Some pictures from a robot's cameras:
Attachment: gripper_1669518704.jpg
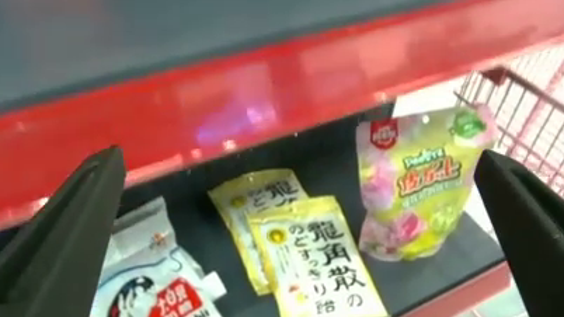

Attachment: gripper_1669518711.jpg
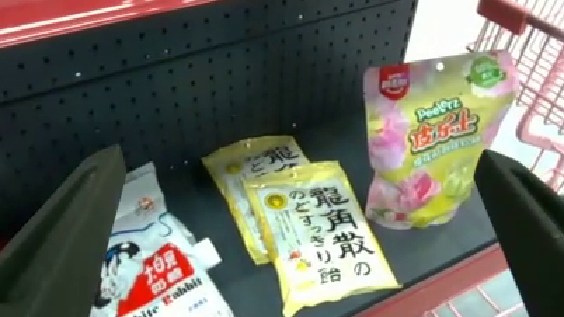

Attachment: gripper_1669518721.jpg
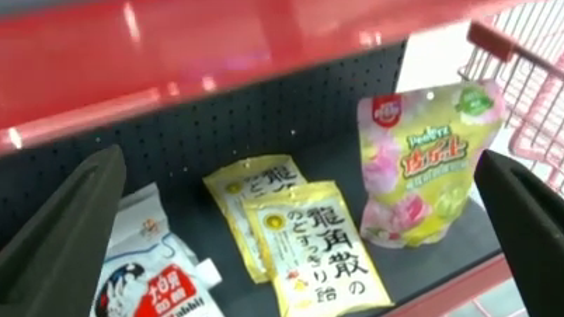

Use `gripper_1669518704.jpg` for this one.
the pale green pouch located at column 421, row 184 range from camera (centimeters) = 55.2
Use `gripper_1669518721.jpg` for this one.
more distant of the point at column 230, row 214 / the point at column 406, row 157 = point at column 230, row 214
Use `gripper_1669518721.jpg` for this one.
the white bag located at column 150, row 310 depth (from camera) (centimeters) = 47.0
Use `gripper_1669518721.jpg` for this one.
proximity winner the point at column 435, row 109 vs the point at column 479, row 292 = point at column 435, row 109
